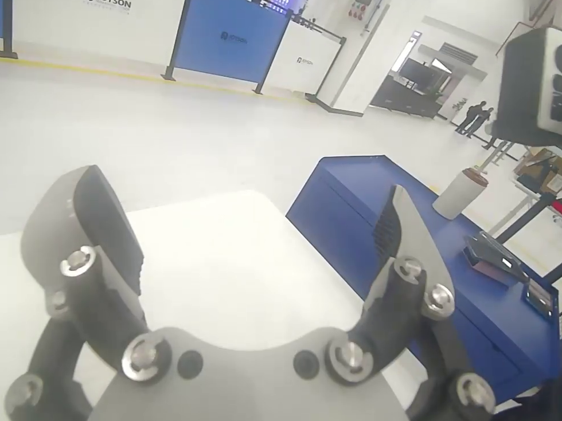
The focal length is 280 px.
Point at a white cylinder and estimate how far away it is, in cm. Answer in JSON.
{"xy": [461, 192], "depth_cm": 78.2}
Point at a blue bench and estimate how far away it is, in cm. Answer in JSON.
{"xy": [356, 192], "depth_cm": 70.9}
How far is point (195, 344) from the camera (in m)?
0.063
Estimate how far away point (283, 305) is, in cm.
51.3
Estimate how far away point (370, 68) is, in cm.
438.9
